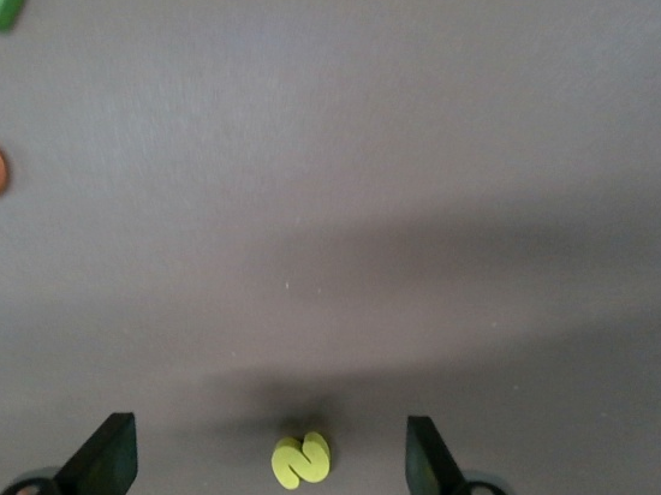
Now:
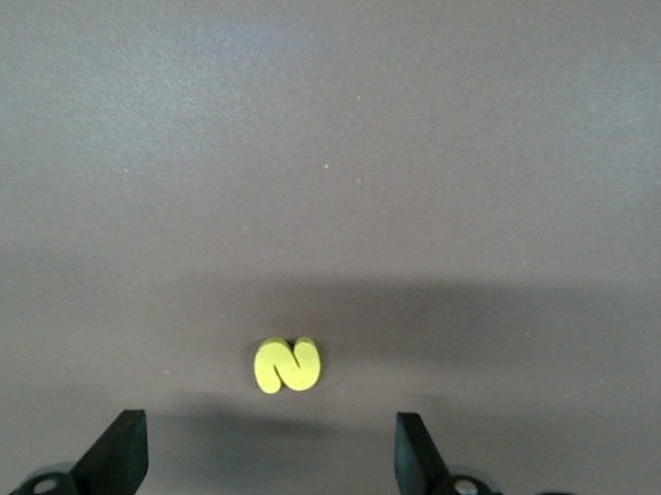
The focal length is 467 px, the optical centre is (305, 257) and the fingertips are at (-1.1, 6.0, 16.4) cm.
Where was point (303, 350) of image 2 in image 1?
[310, 448]
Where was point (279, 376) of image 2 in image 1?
[296, 473]
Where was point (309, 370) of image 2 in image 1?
[320, 464]
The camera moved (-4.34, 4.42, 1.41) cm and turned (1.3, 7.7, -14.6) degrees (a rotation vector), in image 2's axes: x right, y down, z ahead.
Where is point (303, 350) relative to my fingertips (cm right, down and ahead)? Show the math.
Same point in image 1: (310, 448)
Lens distortion: small
With the camera's turn undone = (310, 448) rotated by (-1.3, -7.7, 14.6) degrees = (196, 450)
Shift in x = 196 - 303 = -107 px
Pixels from centre = 196 - 305 = -109 px
Depth = (focal length × move right - pixels from centre × move ahead) / shift = (467 × (-4.34) - (-109) × 1.41) / (-107) = (-2026.78 - (-153.69)) / (-107) = -1873.09 / (-107) = 17.5 cm
Right of the camera = (x - centre x) × depth / focal length = (303 - 305) × 17.5 / 467 = -0.1 cm
Down from the camera = (y - centre y) × depth / focal length = (350 - 257) × 17.5 / 467 = 3.5 cm
Offset = (right, down, depth) - fingertips = (-0.1, 3.5, 17.5) - (-1.1, 6.0, 16.4) = (1.0, -2.5, 1.1) cm
Would closing now pinch that exact spot? no
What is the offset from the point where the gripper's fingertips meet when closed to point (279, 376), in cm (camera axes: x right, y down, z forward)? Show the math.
Same point in image 1: (296, 473)
Lens distortion: small
With the camera's turn undone = (296, 473) rotated by (-1.3, -7.7, 14.6) degrees = (175, 473)
Shift in x = 175 - 279 = -104 px
Pixels from centre = 175 - 305 = -130 px
Depth = (focal length × move right - pixels from centre × move ahead) / shift = (467 × (-4.34) - (-130) × 1.41) / (-104) = (-2026.78 - (-183.3)) / (-104) = -1843.48 / (-104) = 17.7 cm
Right of the camera = (x - centre x) × depth / focal length = (279 - 305) × 17.7 / 467 = -1.0 cm
Down from the camera = (y - centre y) × depth / focal length = (376 - 257) × 17.7 / 467 = 4.5 cm
Offset = (right, down, depth) - fingertips = (-1.0, 4.5, 17.7) - (-1.1, 6.0, 16.4) = (0.1, -1.5, 1.3) cm
Would closing now pinch that exact spot? no
